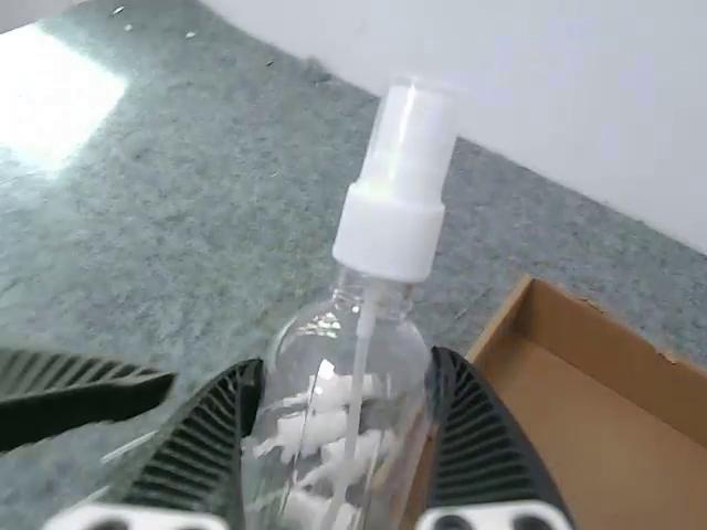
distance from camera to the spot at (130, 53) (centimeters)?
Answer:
55.3 cm.
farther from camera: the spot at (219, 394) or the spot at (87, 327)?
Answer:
The spot at (87, 327).
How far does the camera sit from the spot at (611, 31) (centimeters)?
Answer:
40.5 cm.
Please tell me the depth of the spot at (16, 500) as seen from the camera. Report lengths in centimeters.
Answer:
24.8 cm.
